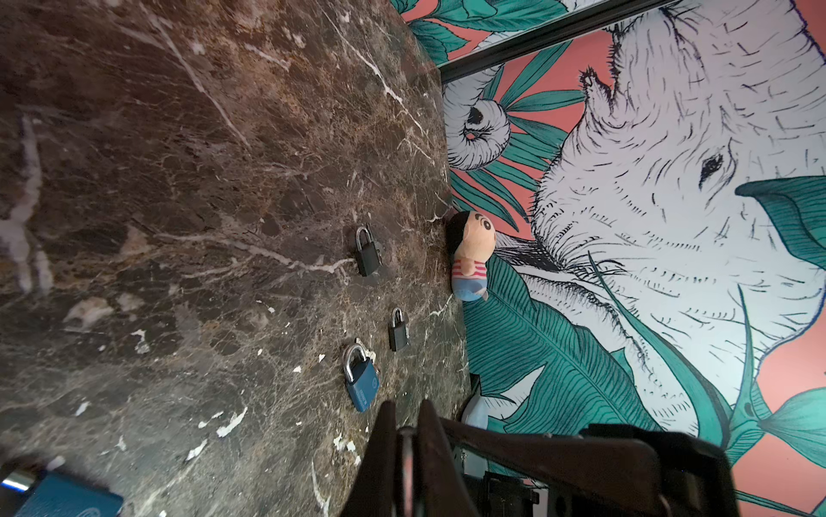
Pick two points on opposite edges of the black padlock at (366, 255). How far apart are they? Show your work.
Actual size ≈ 5.3 cm
Endpoints: (362, 226), (370, 273)
Size in pixels = sqrt((370 - 362)^2 + (273 - 226)^2) = 48 px
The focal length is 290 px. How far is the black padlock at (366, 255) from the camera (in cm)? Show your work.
Depth = focal length * actual size / size in pixels = 290 * 5.3 / 48 = 32.0 cm
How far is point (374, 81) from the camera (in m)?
0.395
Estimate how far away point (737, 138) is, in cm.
51.5
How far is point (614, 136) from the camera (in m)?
0.596
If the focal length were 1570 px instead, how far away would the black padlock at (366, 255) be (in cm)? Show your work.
Depth = focal length * actual size / size in pixels = 1570 * 5.3 / 48 = 173.4 cm
